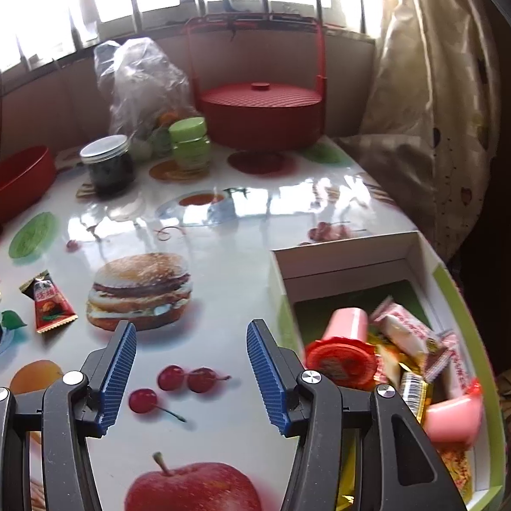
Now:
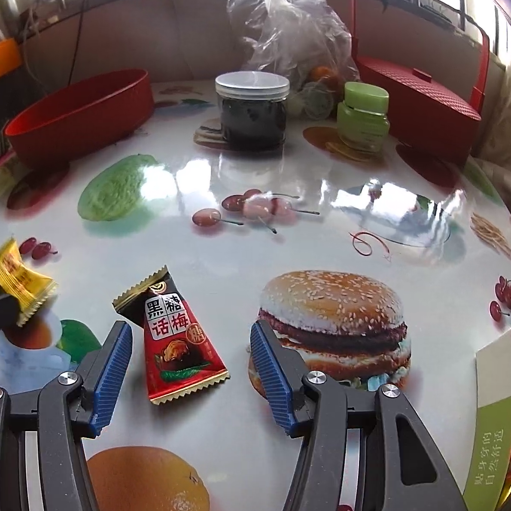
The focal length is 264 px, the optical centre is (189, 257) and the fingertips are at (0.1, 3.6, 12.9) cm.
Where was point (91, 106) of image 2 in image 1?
[14, 181]
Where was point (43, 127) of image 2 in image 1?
out of view
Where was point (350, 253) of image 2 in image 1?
[154, 242]
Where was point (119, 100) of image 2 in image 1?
[31, 174]
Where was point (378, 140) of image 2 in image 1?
[203, 158]
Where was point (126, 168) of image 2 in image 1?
[35, 223]
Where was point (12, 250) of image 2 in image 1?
out of view
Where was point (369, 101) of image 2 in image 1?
[185, 133]
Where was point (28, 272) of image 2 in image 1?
out of view
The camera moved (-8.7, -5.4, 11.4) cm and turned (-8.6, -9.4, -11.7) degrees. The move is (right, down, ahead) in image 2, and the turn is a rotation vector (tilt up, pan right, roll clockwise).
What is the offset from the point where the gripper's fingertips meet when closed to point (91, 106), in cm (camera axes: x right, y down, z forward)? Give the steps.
Match in image 1: (14, 181)
Lens distortion: too large to triangulate
Depth by eye ≈ 23.1 cm
Right of the camera ≈ -10.2 cm
Down from the camera ≈ -15.8 cm
From the fingertips = (right, down, depth) - fingertips = (-10.2, -15.8, 23.1) - (0.1, 3.6, 12.9) = (-10.3, -19.4, 10.2) cm
Between the fingers? no
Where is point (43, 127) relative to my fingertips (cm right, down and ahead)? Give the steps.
Match in image 1: out of view, so can't triangulate
Depth by eye ≈ 22.7 cm
Right of the camera ≈ -15.7 cm
Down from the camera ≈ -13.9 cm
From the fingertips = (right, down, depth) - fingertips = (-15.7, -13.9, 22.7) - (0.1, 3.6, 12.9) = (-15.8, -17.5, 9.8) cm
Between the fingers? no
